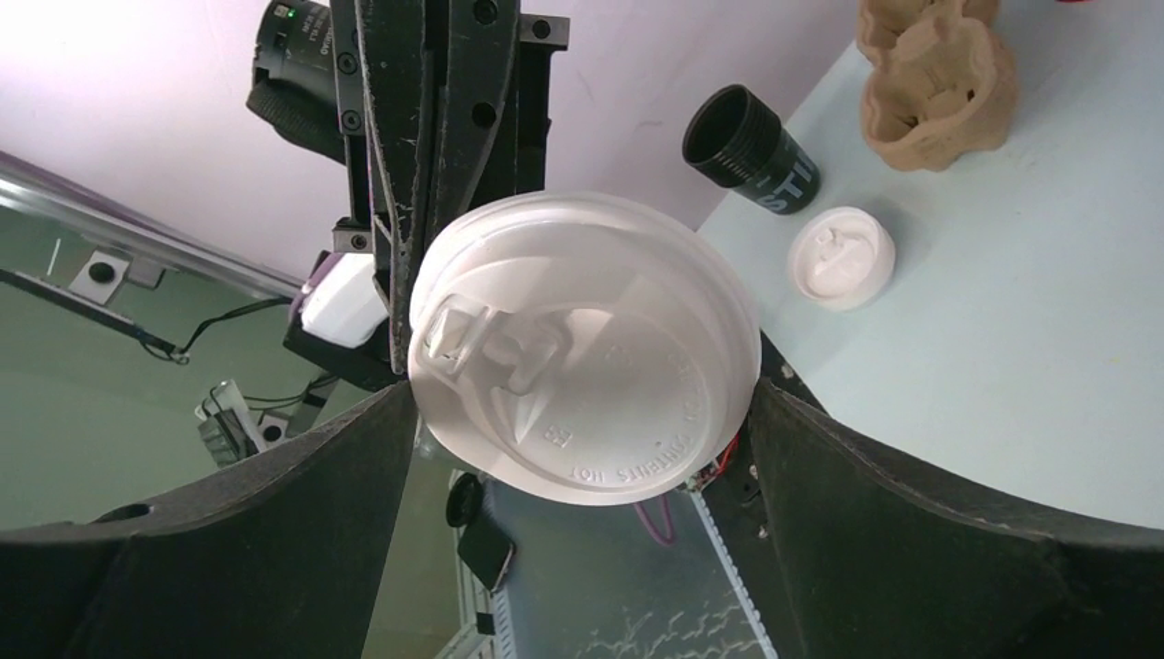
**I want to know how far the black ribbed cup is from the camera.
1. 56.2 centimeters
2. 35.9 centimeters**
1. 56.2 centimeters

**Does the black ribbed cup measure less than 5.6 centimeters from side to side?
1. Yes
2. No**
2. No

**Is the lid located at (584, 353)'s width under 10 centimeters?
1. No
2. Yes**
2. Yes

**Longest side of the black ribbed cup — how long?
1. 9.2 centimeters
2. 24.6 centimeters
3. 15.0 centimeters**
3. 15.0 centimeters

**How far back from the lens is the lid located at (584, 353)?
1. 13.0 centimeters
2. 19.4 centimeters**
1. 13.0 centimeters

